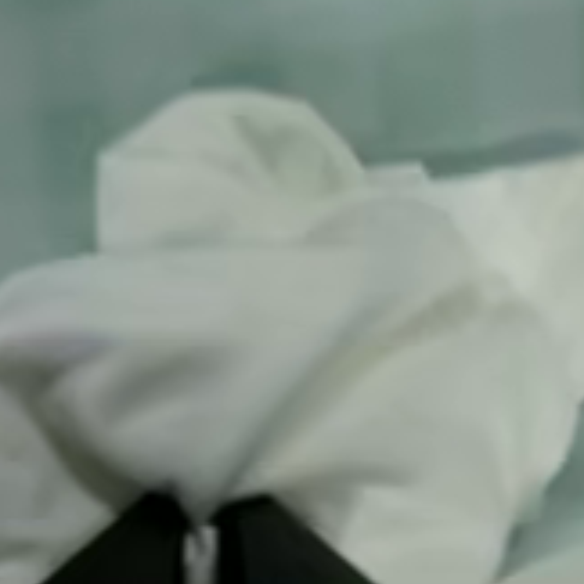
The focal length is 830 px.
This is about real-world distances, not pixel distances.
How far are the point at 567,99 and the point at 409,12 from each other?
77 mm

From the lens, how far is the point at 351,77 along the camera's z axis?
14.79 inches

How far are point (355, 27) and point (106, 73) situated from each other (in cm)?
11.4

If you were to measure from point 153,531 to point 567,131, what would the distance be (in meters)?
0.279

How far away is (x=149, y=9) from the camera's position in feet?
1.232

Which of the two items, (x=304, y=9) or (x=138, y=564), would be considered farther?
(x=304, y=9)

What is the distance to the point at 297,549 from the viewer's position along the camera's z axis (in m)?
0.145

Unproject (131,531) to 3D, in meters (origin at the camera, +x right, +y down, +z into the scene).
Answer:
(-0.030, 0.045, 0.149)

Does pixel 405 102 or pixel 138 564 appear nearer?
pixel 138 564

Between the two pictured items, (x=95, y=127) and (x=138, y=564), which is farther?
(x=95, y=127)

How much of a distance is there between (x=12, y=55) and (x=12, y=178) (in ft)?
0.187

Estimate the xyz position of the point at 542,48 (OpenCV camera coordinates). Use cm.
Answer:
(10.5, -10.2, 37.1)

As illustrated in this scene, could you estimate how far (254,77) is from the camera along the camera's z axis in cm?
37.7

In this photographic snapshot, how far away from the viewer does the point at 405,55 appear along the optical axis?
375 millimetres

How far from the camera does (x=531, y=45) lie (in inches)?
14.62

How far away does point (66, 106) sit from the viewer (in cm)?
38.3

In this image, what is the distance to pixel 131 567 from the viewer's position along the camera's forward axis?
0.436 feet

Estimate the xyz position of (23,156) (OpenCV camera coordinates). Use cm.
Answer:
(-12.8, -6.5, 38.6)

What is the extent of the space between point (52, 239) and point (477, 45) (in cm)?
20.9

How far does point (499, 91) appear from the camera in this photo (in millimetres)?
370
